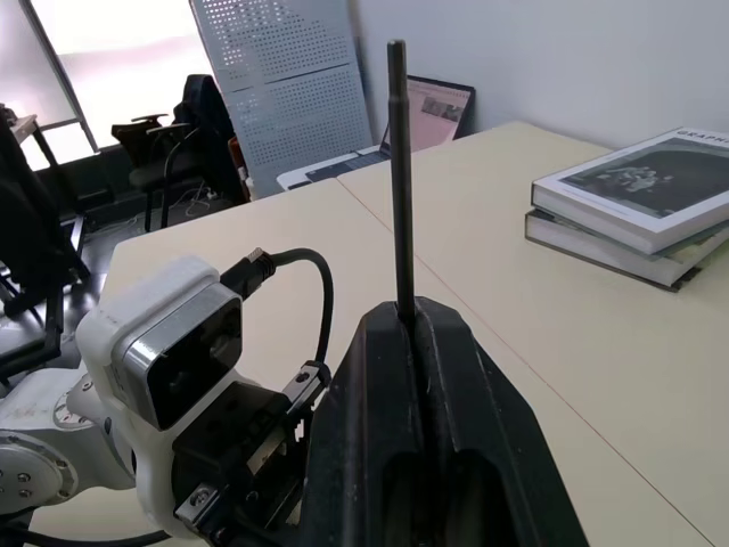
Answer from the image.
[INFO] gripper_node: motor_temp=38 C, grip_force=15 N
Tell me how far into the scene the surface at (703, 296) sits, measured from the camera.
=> From where the picture was taken, the surface at (703, 296) is about 389mm away.
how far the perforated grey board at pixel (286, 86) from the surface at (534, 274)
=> distance from the perforated grey board at pixel (286, 86) to the surface at (534, 274) is roughly 1185mm
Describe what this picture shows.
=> A black gripper holds a thin dark rod upright in front of a pale table with books and an open laptop, with a white robot arm carrying a camera at the left and office chairs in the background.
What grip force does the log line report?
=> 15 N
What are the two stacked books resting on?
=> The books are resting on the pale tabletop.
